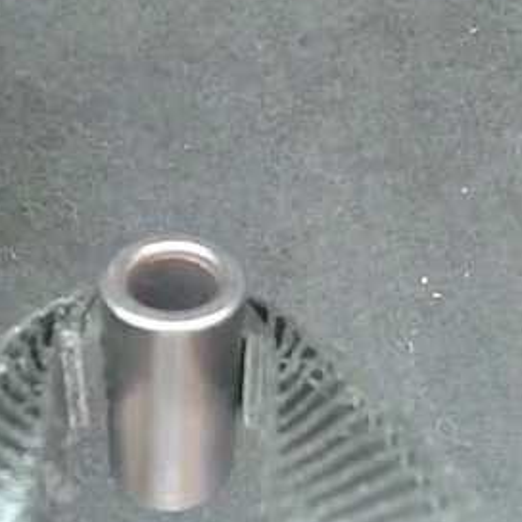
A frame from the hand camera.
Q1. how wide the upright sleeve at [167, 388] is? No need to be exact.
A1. Approximately 2 cm.

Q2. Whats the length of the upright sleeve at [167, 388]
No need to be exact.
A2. That's around 4 cm.

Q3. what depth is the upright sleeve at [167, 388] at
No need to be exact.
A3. The camera is 12 cm from the upright sleeve at [167, 388].

